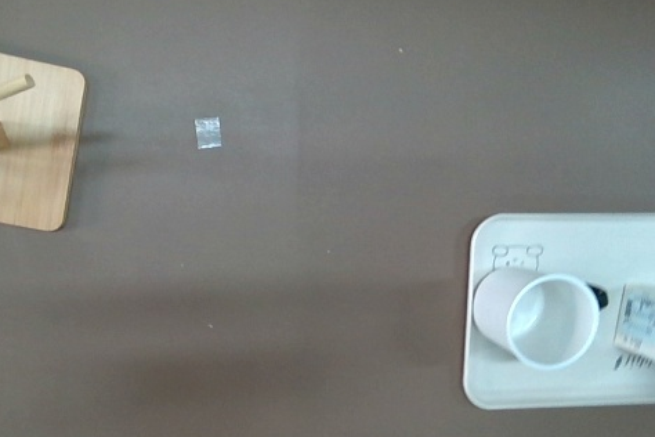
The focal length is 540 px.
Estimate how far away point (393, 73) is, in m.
0.555
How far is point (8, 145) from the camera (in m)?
0.518
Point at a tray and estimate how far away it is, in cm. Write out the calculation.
Pixel: (608, 249)
Edges: (580, 215), (582, 406)
Apparent size = sqrt((582 - 580)^2 + (406 - 215)^2) = 191 px
True size ≈ 22.2 cm
Distance = focal length * true size / apparent size = 540 * 22.2 / 191 = 62.8 cm
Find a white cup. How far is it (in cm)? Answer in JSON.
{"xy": [540, 315], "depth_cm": 60.4}
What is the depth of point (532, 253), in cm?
59.3
